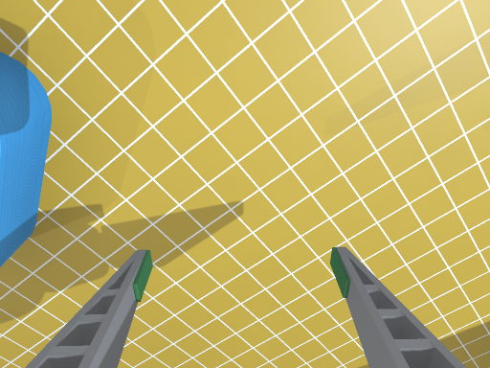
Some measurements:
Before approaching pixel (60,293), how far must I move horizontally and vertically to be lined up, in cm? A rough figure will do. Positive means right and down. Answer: -12, 8
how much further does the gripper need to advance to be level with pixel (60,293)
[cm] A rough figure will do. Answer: 6
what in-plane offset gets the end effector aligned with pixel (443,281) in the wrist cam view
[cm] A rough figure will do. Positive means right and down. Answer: 14, 7
